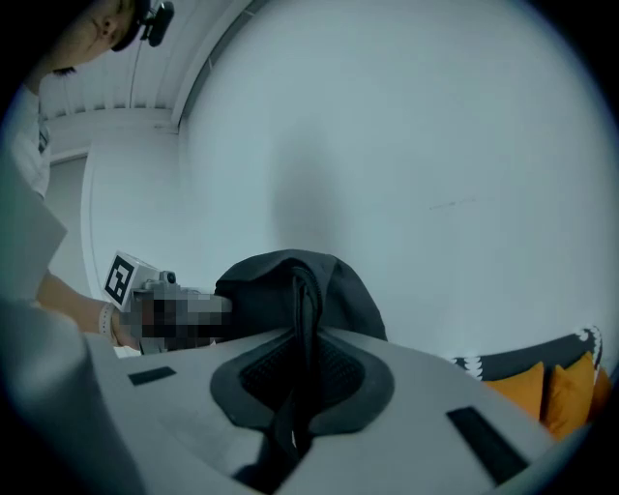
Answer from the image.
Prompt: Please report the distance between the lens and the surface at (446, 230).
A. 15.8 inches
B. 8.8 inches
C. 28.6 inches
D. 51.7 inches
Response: B

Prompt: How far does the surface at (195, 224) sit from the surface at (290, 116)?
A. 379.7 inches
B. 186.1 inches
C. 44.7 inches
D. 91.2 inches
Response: C

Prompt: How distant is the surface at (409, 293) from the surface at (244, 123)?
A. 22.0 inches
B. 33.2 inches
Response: B

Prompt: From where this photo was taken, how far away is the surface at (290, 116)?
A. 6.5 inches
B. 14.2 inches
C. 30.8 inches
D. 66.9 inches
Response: B

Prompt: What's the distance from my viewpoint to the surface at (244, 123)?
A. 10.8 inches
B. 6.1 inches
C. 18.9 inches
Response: C

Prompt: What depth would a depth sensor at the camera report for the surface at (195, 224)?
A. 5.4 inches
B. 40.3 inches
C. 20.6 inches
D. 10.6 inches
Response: B

